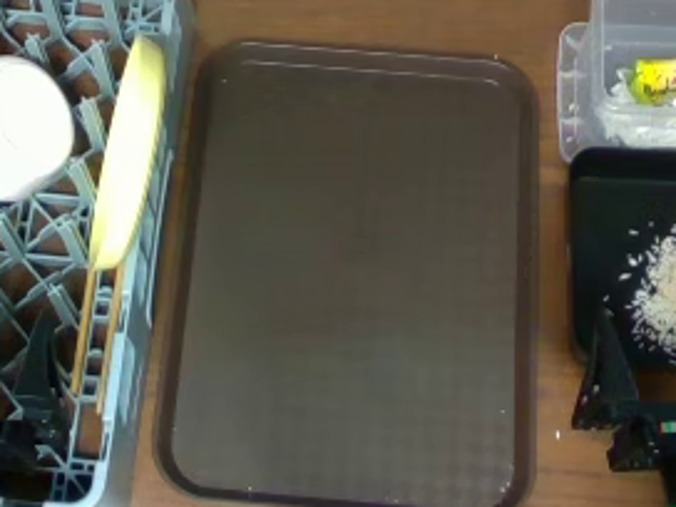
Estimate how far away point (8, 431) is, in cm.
68.4
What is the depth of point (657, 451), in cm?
70.5
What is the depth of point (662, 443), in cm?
69.0
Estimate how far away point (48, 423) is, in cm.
70.6
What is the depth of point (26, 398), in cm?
69.1
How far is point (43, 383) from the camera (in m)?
0.699
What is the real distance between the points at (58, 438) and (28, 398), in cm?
5.1
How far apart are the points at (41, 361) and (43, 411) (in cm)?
3.2
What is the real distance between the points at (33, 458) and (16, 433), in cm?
4.7
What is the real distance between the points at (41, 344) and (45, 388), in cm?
3.8
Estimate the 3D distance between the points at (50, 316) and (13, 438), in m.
0.092
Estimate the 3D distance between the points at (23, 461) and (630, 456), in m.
0.381
